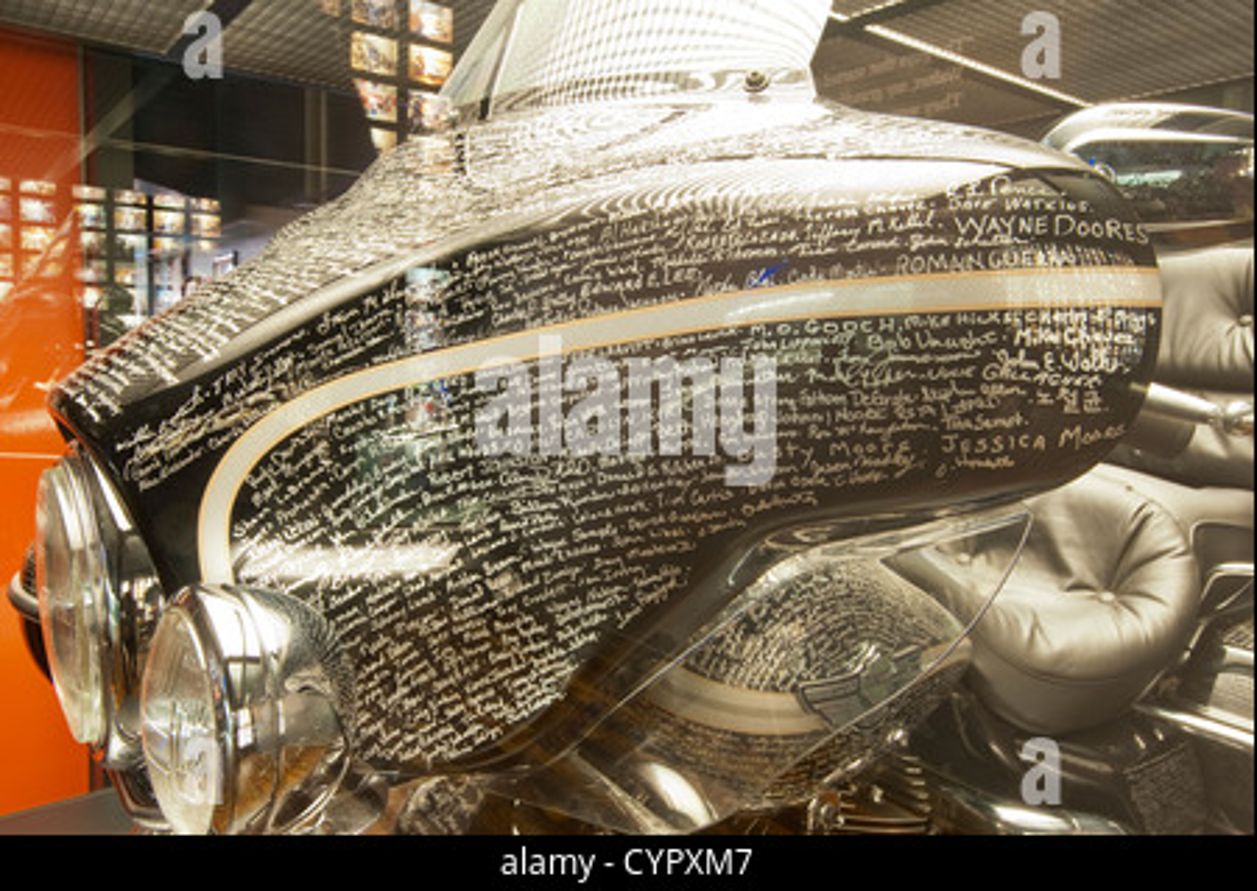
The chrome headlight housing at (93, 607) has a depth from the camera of 78cm.
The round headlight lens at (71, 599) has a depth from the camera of 80cm.
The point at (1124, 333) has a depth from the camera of 60cm.
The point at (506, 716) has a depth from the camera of 69cm.
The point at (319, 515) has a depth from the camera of 71cm.
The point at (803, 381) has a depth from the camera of 62cm.
